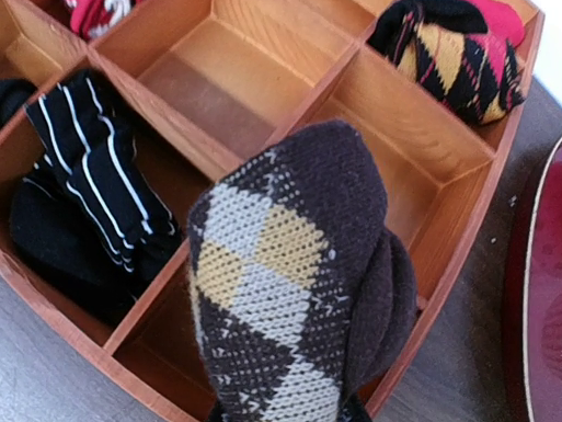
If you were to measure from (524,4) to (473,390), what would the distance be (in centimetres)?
27.3

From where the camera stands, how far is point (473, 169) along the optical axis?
0.17 meters

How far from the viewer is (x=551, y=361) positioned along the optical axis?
0.20 metres

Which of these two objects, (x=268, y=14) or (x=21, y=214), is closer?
(x=21, y=214)

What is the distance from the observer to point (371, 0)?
213 millimetres

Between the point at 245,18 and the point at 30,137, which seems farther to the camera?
the point at 245,18

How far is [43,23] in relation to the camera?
133 mm

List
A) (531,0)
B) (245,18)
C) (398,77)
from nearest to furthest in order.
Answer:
1. (398,77)
2. (245,18)
3. (531,0)

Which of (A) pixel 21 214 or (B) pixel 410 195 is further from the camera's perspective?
(B) pixel 410 195

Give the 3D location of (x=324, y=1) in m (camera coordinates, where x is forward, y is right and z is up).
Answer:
(0.217, 0.029, 0.137)

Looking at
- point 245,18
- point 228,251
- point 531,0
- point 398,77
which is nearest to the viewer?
point 228,251

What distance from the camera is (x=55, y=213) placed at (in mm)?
127

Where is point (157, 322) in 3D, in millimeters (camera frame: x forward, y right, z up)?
(158, -56, -51)

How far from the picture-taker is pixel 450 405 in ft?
0.58

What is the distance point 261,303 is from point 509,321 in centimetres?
18.5

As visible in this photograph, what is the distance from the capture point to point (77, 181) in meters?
0.13

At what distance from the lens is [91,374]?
0.15 m

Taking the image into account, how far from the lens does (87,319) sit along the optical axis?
0.407 feet

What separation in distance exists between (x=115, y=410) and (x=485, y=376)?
0.20 metres

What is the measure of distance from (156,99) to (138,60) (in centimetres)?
5.6

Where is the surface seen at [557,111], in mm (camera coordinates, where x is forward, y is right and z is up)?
(256, 243, 85)

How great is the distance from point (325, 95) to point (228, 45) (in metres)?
0.07

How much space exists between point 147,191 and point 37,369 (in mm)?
109
